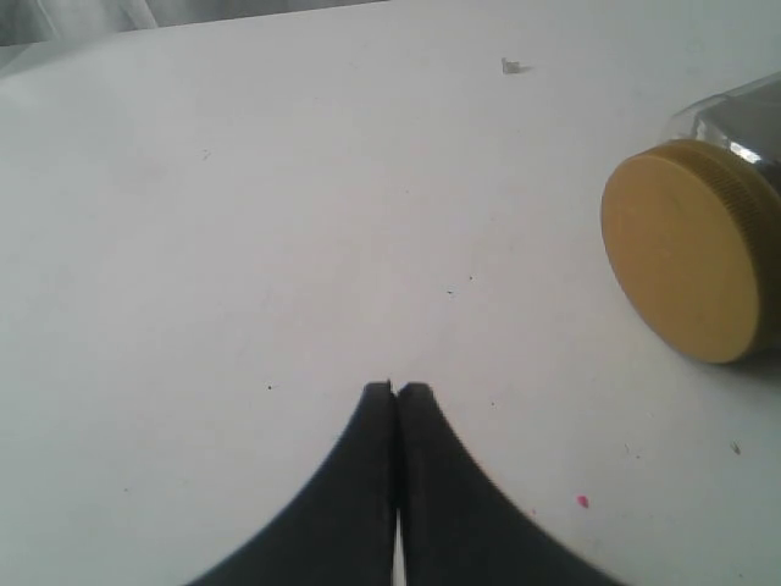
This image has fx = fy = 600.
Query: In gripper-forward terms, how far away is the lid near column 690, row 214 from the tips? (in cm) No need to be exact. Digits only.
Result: 12
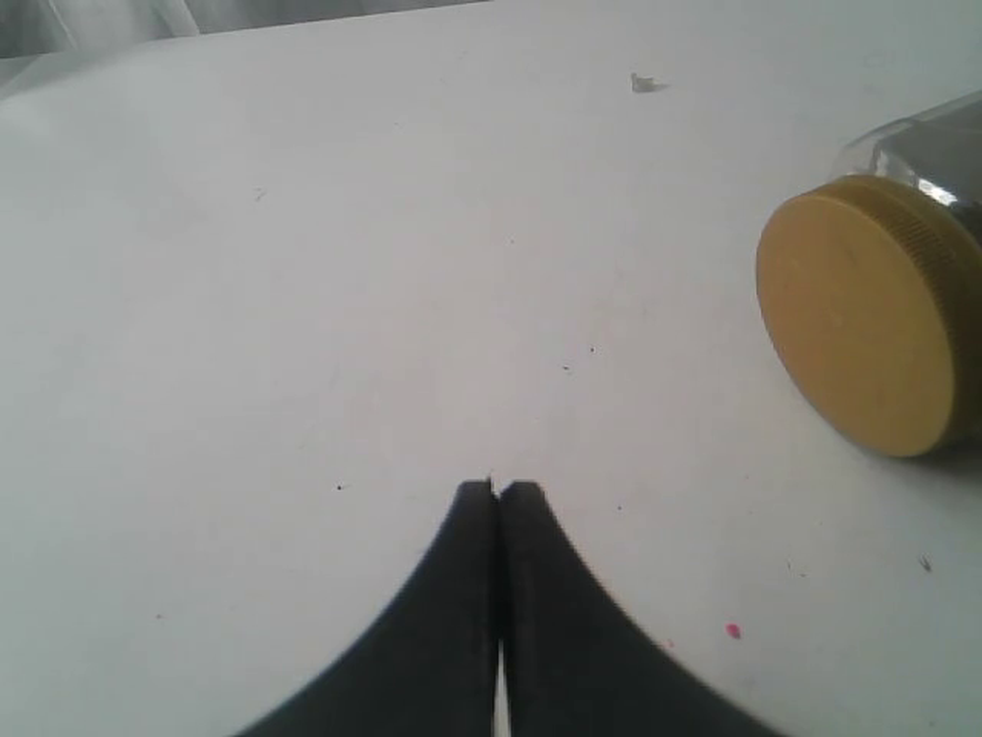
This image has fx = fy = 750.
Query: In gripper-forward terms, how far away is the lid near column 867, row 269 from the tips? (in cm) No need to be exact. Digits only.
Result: 12
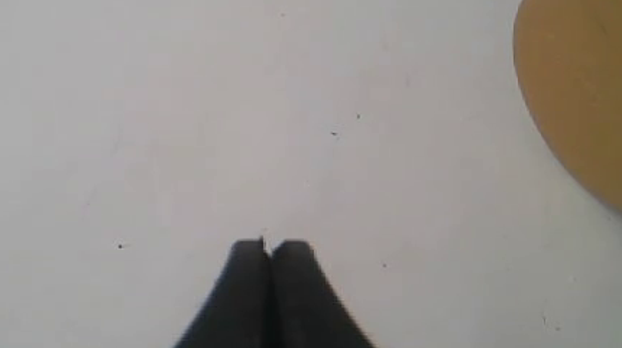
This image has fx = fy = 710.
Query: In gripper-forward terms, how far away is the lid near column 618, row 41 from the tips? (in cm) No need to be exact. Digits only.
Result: 12
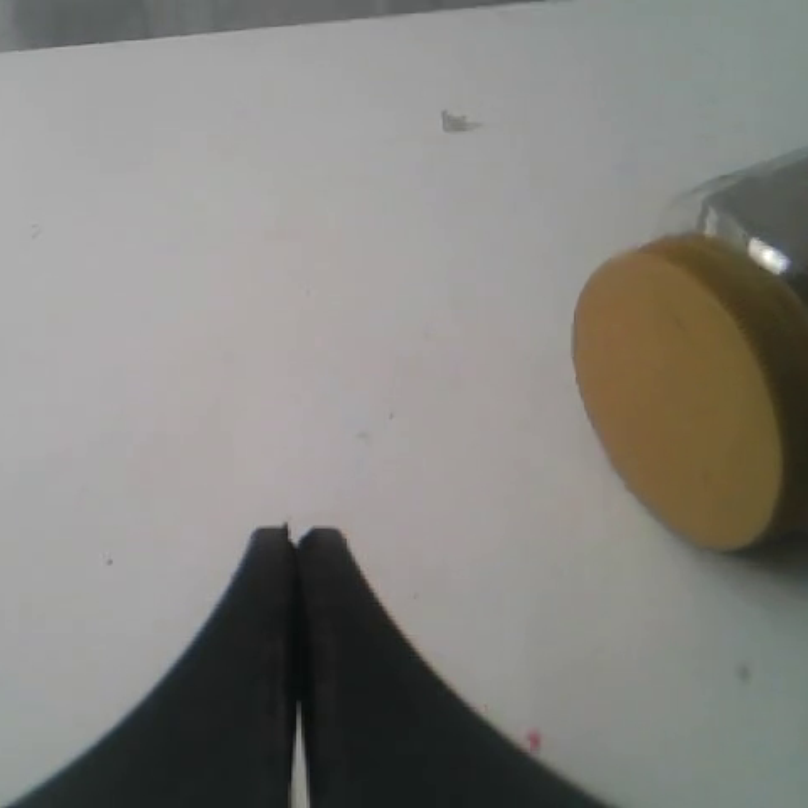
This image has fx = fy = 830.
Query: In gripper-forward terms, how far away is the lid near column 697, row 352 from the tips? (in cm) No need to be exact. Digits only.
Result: 11
